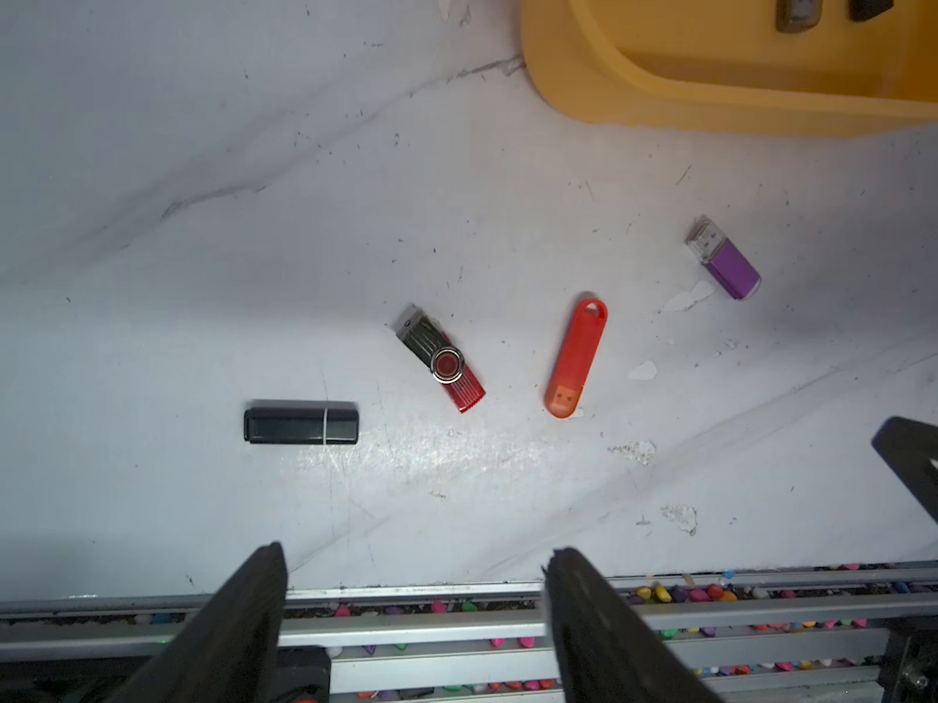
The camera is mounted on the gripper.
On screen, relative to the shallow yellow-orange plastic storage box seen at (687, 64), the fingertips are lower.
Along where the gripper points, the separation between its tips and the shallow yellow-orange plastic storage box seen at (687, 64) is 18 cm.
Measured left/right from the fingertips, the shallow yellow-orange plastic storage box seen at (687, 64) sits 14 cm to the right.
